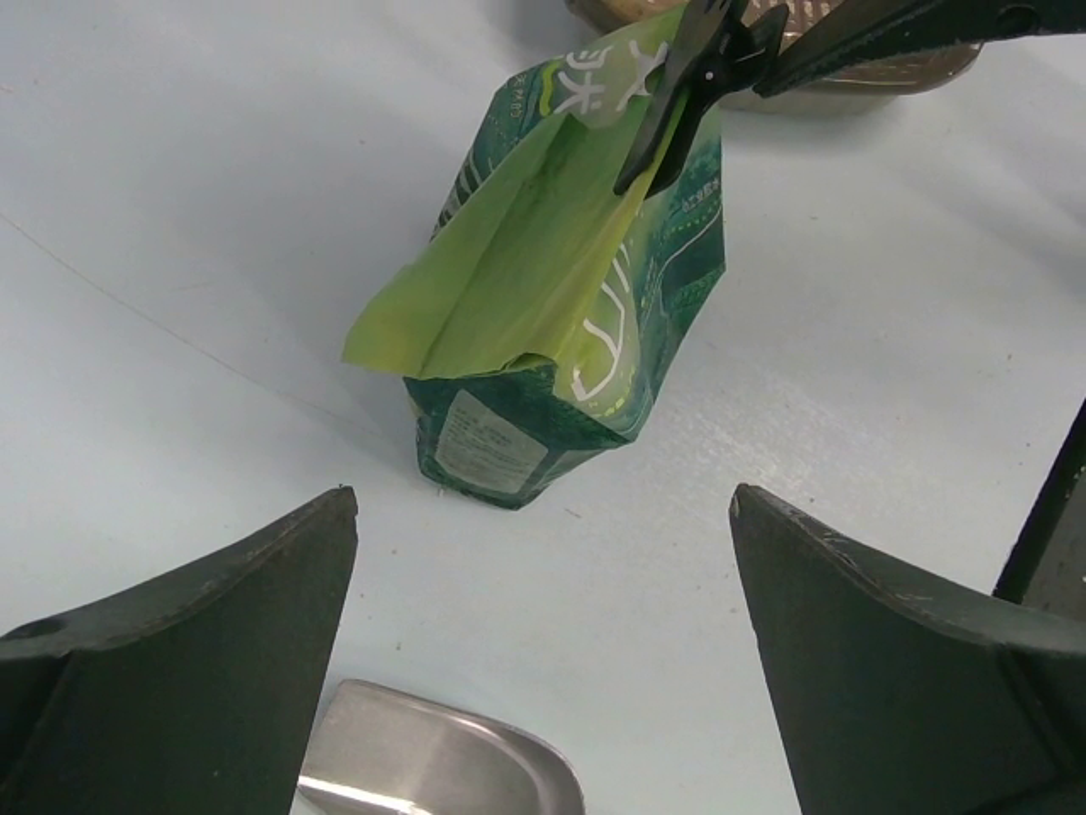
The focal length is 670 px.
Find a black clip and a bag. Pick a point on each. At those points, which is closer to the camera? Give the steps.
Black clip: pixel (718, 58), depth ~ 20.0 cm
Bag: pixel (533, 330), depth ~ 17.5 cm
Depths: 17.5 < 20.0
Answer: bag
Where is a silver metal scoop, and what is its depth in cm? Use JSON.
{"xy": [391, 751], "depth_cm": 33.6}
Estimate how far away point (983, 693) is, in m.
0.064
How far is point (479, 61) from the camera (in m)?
0.416
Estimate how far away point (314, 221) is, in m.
0.386
